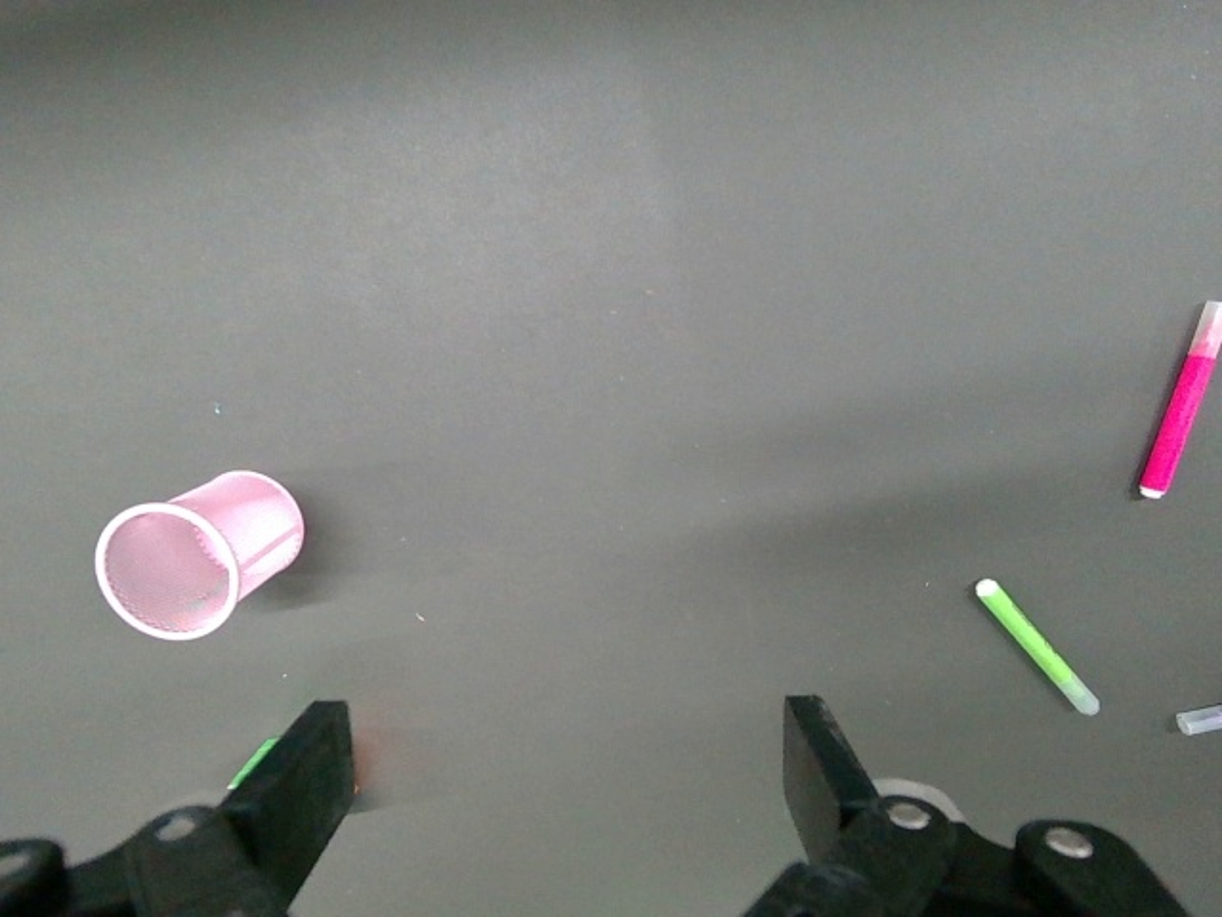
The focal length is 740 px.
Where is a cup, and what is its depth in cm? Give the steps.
Location: (176, 562)
Edge pixels: (180, 495), (226, 619)
Apparent size = √((226 - 180)² + (619 - 495)²) = 132 px
Real size ≈ 8.2 cm
Depth = focal length × real size / apparent size = 740 × 8.2 / 132 = 46.0 cm
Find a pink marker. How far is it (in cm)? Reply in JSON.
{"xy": [1165, 467], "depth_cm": 48.9}
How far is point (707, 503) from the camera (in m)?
0.523
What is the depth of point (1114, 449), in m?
0.498
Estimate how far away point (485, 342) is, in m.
0.505
